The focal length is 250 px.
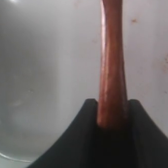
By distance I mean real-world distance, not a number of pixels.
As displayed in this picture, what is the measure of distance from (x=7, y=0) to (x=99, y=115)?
0.350 feet

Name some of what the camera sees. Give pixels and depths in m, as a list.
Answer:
- spoon (111,54): 0.090 m

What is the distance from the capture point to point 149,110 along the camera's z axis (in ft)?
0.579

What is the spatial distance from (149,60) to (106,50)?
0.270 feet

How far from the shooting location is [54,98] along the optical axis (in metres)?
0.179

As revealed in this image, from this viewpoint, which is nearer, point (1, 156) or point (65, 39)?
point (65, 39)

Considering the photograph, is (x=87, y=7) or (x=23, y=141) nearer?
(x=87, y=7)

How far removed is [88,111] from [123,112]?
0.019 meters

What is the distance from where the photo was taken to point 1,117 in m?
0.187

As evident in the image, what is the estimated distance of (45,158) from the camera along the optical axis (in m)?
0.078

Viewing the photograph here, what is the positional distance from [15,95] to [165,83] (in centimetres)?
10.4

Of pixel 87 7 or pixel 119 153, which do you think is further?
pixel 87 7

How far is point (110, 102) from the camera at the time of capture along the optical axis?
3.61 inches

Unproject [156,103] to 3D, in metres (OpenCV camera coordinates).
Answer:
(0.051, 0.014, 0.174)

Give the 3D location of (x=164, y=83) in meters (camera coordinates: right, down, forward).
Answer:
(0.055, 0.000, 0.169)

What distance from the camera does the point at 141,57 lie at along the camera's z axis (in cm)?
16.5

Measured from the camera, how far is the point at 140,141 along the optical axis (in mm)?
83

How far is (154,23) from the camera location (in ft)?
0.515
